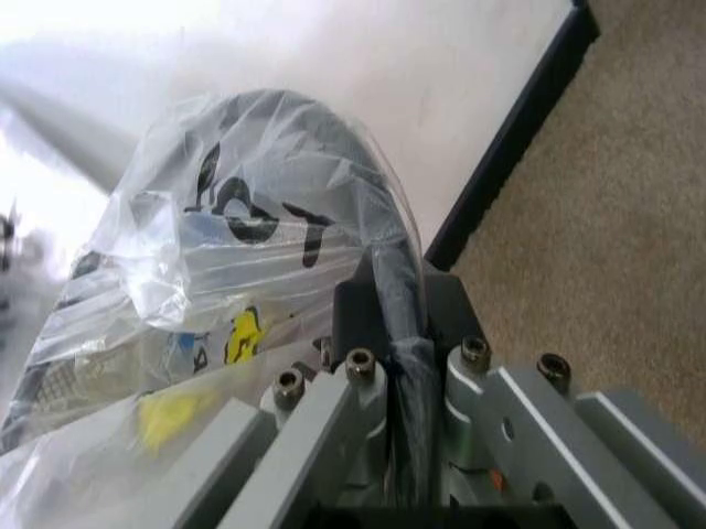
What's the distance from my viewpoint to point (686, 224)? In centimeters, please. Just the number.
33.1
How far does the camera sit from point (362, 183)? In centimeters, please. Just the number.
11.5
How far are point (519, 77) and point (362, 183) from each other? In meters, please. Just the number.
0.408
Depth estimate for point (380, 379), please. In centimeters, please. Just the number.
8.8
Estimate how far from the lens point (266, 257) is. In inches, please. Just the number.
5.4
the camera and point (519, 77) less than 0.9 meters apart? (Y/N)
Y.
